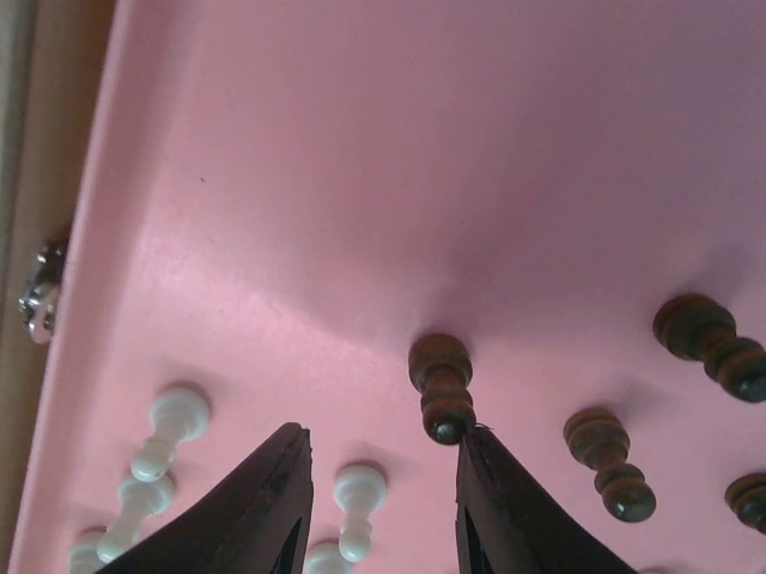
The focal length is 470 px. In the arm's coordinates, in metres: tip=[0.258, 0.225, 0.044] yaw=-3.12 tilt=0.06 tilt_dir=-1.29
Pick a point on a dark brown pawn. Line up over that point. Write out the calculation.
Dark brown pawn: at (596, 439)
Spot straight below the gripper: (391, 371)
Offset right in the image: about 0.054 m
Offset up in the image: about -0.014 m
Image right, in the arm's axes = (cos(yaw), sin(yaw)) = (cos(-3.12), sin(-3.12)) = (-1.000, -0.022)
Image up, in the arm's axes = (-sin(yaw), cos(yaw)) = (0.022, -1.000)
Move = offset right * image right + offset up * image up = 0.054 * (-1.000, -0.022) + (-0.014) * (0.022, -1.000) = (-0.054, 0.013) m
Goal = tip + move = (0.258, 0.225) + (-0.054, 0.013) = (0.204, 0.238) m
Length of the move = sqrt((-0.054)^2 + 0.013^2) = 0.056 m
Lined up before moving (within 0.02 m)? 0.056 >= 0.02, so no
